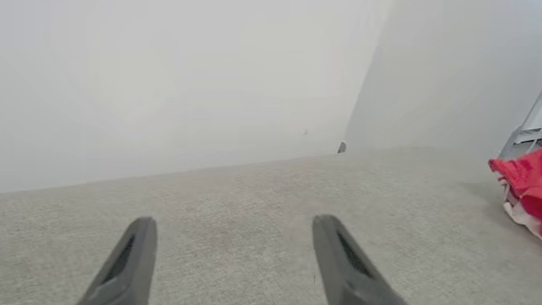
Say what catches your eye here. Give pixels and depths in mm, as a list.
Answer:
- white wall (47, 37): 383 mm

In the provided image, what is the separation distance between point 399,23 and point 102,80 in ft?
1.831

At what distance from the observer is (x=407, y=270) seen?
279 millimetres

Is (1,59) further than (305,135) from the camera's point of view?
No

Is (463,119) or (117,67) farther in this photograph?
(463,119)

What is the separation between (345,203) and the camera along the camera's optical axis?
0.356 metres

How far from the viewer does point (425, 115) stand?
3.273 feet

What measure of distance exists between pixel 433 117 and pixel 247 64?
64.8 cm

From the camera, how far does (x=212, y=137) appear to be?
56.8 centimetres

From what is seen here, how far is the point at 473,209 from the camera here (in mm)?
410

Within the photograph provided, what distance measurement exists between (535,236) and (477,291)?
158mm

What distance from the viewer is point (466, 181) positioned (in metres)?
0.498

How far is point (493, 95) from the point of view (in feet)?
3.850

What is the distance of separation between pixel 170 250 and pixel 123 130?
27.5 cm

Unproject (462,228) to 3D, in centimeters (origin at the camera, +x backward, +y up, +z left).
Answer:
(-36.4, -7.0, -17.6)

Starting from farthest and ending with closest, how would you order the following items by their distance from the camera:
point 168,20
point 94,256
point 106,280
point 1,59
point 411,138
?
1. point 411,138
2. point 168,20
3. point 1,59
4. point 94,256
5. point 106,280

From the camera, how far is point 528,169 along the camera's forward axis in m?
0.435

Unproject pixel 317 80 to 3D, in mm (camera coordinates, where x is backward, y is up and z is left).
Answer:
(-656, 115, -76)
